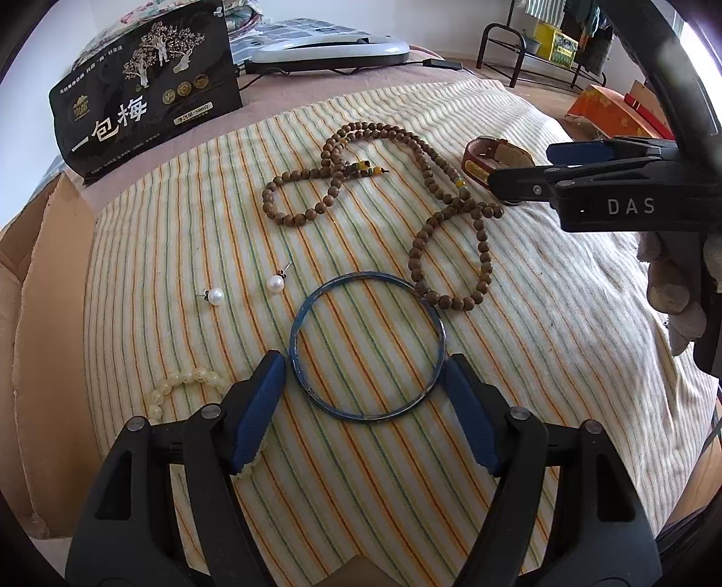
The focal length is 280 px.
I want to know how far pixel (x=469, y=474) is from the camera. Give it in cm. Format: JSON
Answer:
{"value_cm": 9.4}
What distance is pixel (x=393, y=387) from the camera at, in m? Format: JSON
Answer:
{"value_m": 0.113}
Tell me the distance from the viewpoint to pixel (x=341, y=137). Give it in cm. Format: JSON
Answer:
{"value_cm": 18.2}
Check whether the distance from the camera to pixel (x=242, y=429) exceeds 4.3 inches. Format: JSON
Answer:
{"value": false}
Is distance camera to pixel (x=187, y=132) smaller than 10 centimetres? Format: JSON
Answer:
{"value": false}
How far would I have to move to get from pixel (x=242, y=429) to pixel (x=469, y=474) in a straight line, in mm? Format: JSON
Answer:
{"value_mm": 95}
